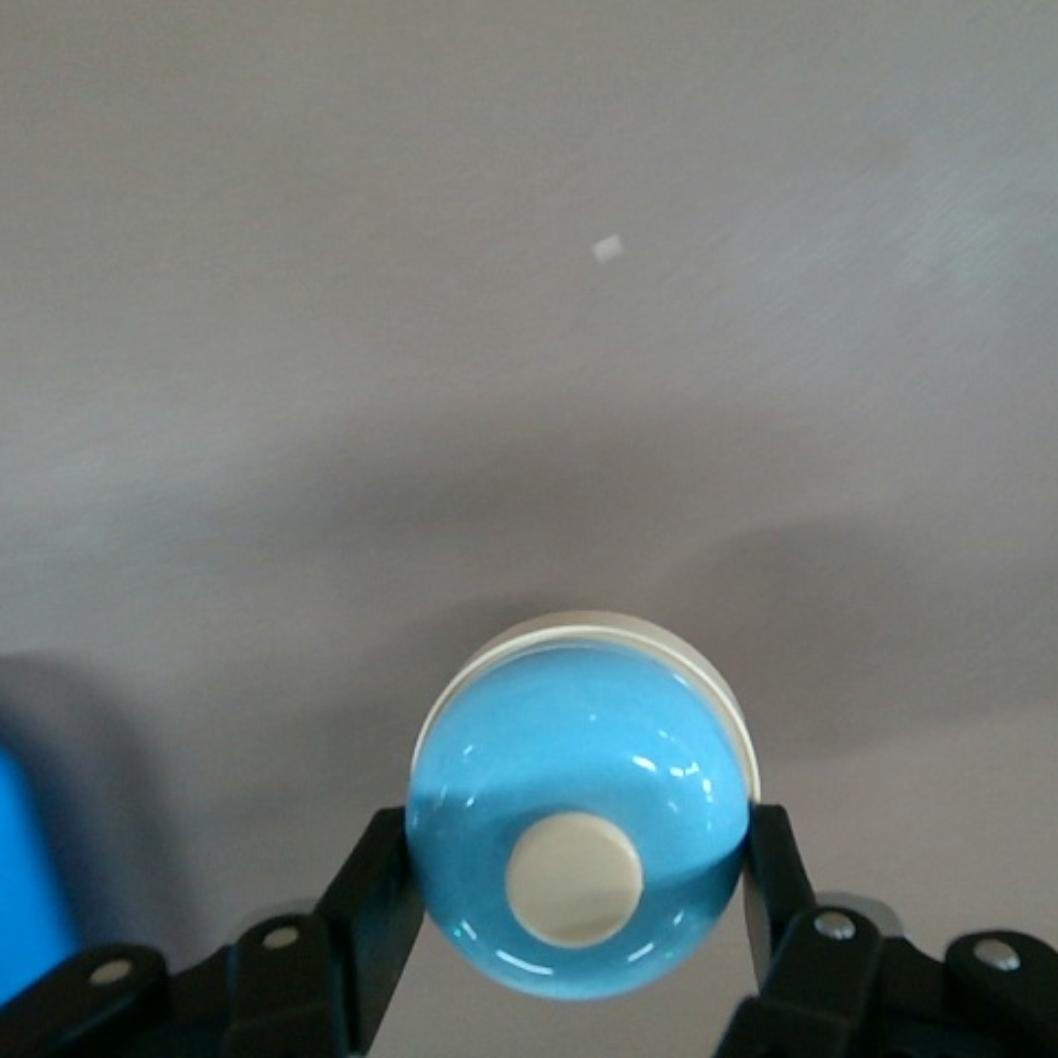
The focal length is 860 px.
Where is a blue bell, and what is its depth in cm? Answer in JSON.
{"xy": [580, 851], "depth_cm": 12.3}
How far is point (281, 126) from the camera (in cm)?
21.0
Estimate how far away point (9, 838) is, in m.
0.228
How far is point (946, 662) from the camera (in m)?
0.224
